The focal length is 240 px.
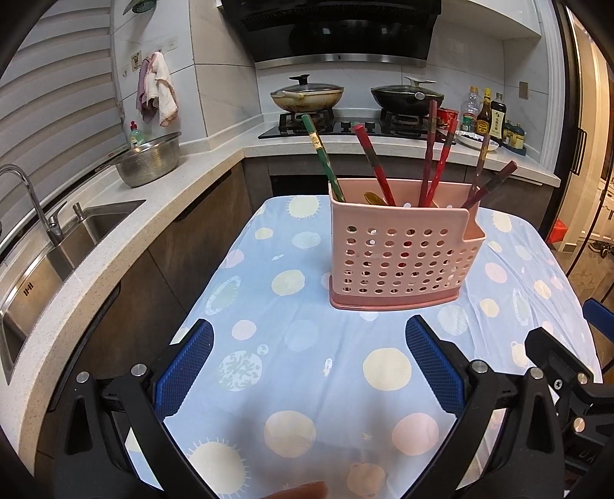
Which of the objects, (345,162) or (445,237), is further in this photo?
(345,162)

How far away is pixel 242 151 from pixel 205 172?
0.231 metres

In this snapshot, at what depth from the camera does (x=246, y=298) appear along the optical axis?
0.311 m

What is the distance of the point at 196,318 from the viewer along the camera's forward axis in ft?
0.936

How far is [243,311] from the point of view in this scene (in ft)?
0.965

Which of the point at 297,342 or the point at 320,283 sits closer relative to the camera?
the point at 297,342

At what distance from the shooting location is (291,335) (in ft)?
0.862

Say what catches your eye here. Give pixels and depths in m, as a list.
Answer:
- worktop [269,307]: 0.296 m
- pink holder [403,250]: 0.223 m

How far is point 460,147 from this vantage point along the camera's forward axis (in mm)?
667

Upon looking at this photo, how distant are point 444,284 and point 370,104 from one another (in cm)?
115.9

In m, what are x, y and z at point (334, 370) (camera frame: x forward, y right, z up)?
(0.225, 0.028, -0.128)

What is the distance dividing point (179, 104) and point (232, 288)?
30.95 inches

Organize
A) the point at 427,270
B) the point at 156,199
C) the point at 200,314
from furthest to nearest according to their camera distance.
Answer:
the point at 156,199
the point at 200,314
the point at 427,270

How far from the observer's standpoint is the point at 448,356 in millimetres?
66

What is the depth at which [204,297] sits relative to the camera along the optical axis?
314 mm

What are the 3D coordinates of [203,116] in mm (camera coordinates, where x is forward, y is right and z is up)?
(709, -380, 489)

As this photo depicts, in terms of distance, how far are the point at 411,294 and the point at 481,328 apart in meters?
0.115

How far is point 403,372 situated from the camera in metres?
0.213
